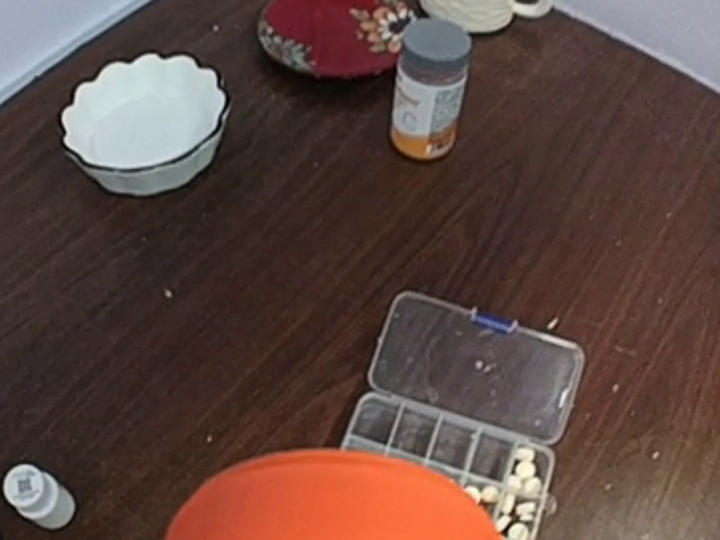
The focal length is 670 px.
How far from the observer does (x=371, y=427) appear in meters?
0.405

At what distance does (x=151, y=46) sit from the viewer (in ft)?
2.011

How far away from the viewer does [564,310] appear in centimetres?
47.0

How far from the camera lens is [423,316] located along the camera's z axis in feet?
1.378

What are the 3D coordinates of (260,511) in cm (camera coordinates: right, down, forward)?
(-1.2, 2.9, 7.7)

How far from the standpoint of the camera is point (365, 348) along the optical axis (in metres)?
0.445

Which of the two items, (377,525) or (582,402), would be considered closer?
(377,525)

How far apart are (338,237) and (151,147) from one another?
17.6cm

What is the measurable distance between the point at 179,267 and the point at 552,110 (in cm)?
36.1

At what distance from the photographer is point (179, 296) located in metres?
0.459

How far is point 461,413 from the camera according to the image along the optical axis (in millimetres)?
408

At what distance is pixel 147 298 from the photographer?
0.457 metres

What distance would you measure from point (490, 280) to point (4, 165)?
0.417m

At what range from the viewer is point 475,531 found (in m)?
0.082

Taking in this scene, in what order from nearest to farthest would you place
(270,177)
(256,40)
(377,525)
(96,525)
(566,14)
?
(377,525)
(96,525)
(270,177)
(256,40)
(566,14)

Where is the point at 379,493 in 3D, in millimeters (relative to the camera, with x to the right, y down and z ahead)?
(3, 28, 79)

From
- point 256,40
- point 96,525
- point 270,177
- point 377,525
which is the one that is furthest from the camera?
point 256,40

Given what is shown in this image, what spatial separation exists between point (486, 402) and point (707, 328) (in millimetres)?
197

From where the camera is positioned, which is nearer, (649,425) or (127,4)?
(649,425)

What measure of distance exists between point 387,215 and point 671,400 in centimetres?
25.2

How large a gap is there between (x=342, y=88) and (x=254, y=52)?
0.326 ft

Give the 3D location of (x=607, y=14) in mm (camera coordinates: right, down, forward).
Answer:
(294, -295, 709)

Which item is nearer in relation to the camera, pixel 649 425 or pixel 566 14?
pixel 649 425
